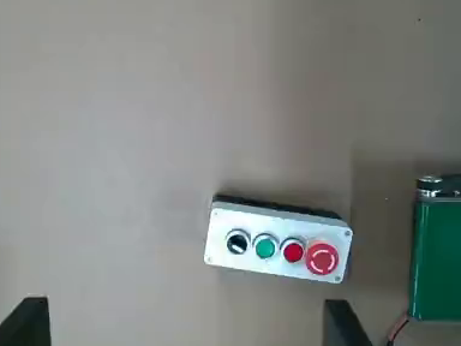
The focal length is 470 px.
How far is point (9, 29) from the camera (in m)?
0.58
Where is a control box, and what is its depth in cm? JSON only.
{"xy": [253, 236], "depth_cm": 55.3}
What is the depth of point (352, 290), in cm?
63.6
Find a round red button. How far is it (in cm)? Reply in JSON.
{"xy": [323, 256], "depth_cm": 53.6}
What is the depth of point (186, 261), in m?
0.63
